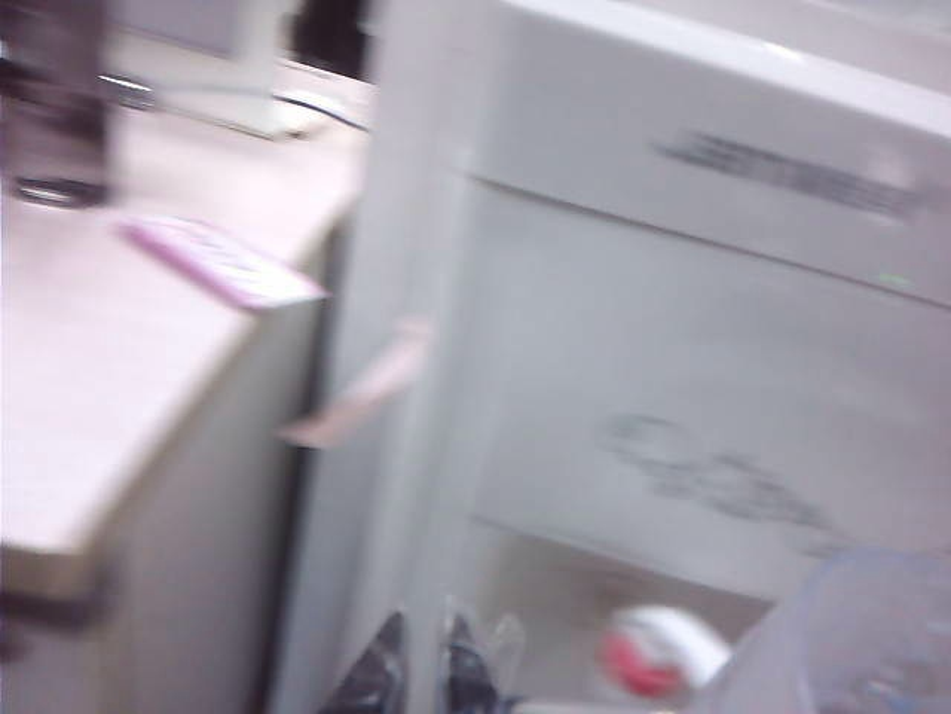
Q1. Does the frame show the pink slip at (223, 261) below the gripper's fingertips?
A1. No.

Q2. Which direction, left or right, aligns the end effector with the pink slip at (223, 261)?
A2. For the pink slip at (223, 261), it's left.

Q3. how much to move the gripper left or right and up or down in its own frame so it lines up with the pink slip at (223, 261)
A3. The gripper should go 6.7 in left and 3.2 in down.

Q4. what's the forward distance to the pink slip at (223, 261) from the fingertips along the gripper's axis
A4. 14.1 in in the pointing direction.

